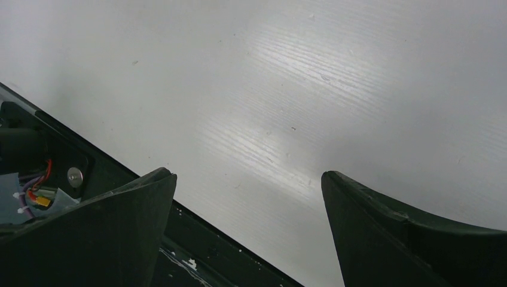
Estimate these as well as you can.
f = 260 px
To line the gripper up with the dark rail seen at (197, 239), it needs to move 63 mm to the left.
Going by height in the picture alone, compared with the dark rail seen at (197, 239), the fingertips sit higher.
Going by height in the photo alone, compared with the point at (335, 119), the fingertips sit lower.
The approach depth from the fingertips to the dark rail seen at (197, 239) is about 28 mm.
